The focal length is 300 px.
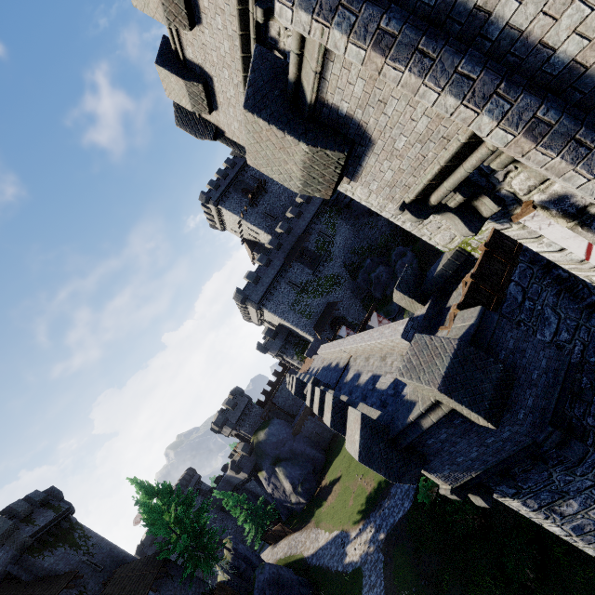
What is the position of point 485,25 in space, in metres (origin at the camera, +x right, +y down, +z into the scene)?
(1.97, -2.85, 3.11)

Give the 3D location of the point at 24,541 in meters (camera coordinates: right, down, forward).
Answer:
(-23.56, 21.07, 25.69)

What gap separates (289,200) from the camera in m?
52.3

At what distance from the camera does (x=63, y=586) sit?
946 inches

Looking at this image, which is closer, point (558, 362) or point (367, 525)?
point (558, 362)

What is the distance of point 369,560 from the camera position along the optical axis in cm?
2366

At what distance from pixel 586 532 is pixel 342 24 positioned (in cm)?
1402

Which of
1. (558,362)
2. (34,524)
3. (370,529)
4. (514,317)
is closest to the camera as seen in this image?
(558,362)

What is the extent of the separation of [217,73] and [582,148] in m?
10.5

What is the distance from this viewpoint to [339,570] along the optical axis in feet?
87.2

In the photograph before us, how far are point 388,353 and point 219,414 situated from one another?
4053cm

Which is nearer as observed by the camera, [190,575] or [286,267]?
[190,575]

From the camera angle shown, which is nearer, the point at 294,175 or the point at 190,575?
the point at 294,175

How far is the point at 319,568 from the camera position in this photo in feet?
97.7

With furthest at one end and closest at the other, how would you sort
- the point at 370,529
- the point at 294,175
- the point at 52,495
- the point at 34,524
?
the point at 52,495, the point at 34,524, the point at 370,529, the point at 294,175

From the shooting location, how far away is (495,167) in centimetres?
404

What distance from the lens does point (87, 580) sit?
26.1 metres

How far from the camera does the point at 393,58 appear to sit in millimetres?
3346

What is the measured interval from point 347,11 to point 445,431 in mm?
8995

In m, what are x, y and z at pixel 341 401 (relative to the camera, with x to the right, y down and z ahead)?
(1.87, 4.40, 12.62)

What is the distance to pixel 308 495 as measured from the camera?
135ft

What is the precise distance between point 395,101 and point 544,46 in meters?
1.49

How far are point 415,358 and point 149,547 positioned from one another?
65.0 m
